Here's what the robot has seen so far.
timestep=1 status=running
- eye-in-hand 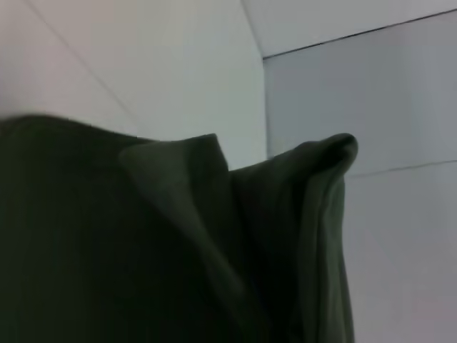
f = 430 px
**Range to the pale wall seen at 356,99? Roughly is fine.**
about 41in

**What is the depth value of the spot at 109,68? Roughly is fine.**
about 16in

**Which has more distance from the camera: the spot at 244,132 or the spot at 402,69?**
the spot at 402,69

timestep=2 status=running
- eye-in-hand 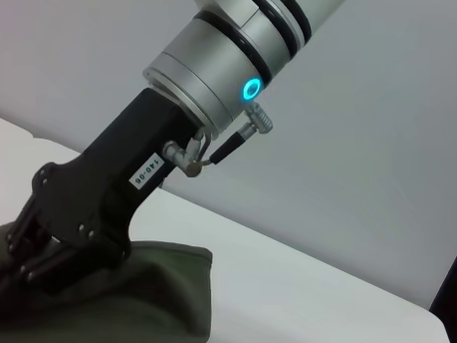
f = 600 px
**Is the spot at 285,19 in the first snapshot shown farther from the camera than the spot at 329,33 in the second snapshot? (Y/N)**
Y

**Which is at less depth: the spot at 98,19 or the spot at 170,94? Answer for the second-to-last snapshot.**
the spot at 98,19

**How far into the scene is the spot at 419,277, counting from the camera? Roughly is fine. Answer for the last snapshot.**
about 31in

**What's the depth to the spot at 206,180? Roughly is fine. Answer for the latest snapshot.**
about 33in

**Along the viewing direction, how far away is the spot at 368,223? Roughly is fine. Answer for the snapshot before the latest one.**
about 36in

